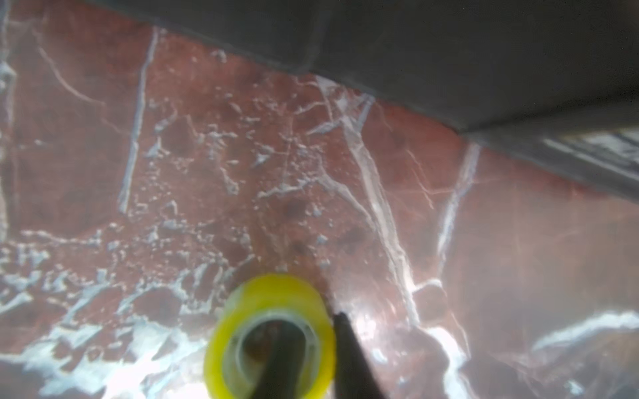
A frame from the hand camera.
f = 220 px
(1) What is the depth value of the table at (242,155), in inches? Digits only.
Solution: 3.6
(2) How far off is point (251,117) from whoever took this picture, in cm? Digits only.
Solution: 9.1
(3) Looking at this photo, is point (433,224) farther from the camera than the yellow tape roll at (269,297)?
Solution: yes
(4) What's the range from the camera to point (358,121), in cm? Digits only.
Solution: 9.9
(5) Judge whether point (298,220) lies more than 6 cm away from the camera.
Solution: yes
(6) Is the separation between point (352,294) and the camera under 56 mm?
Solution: no
